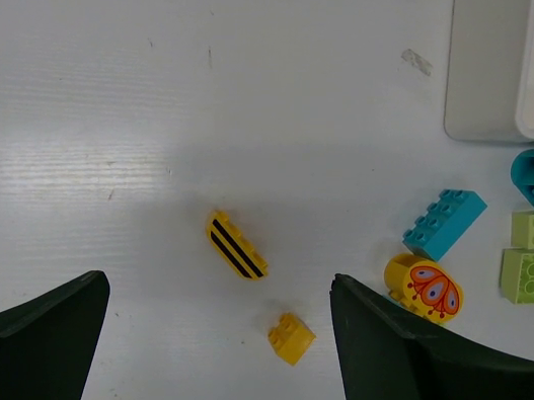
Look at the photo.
Turning the photo upside down by spinning it 180 degrees, on which side would the green brick at (525, 268) appear, left or right?
Answer:
Left.
Listing the small yellow lego at (291, 337) and the green brick at (525, 268) by position from left to right, someone accidentally reversed the order. Which ended up last, the green brick at (525, 268) or the small yellow lego at (291, 337)?
Answer:
The small yellow lego.
